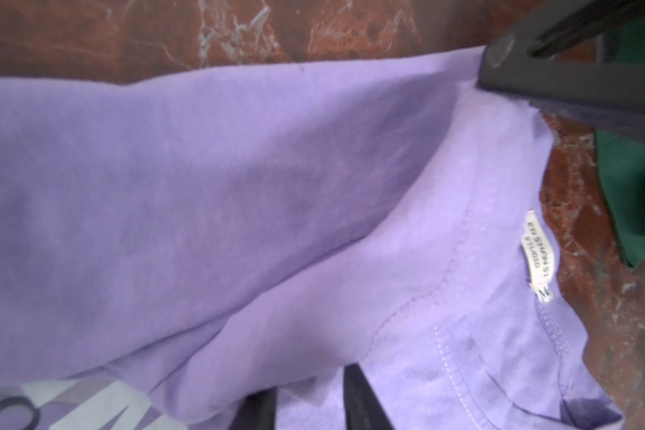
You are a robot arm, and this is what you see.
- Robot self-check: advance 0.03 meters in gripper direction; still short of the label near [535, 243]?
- Yep.
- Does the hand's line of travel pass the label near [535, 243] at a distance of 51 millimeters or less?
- Nope.
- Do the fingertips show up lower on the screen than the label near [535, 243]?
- Yep.
